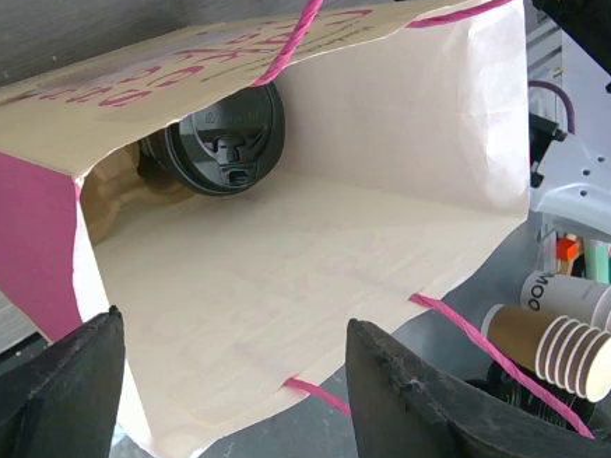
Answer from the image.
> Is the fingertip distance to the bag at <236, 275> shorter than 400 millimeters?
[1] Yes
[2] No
1
